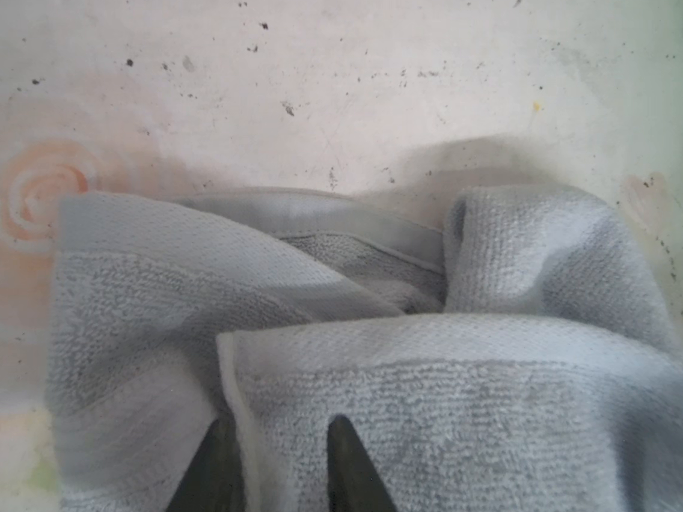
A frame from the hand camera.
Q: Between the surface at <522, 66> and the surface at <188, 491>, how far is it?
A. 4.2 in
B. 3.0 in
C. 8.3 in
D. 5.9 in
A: C.
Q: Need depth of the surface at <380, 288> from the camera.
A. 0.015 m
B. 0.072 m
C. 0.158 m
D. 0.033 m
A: C.
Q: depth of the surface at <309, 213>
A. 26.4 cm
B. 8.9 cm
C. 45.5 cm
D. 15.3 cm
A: D.
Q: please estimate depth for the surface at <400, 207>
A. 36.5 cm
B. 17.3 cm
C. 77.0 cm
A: B.
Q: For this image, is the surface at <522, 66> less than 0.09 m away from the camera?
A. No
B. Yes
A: A.
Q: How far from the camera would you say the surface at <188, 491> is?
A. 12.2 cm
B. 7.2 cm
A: B.
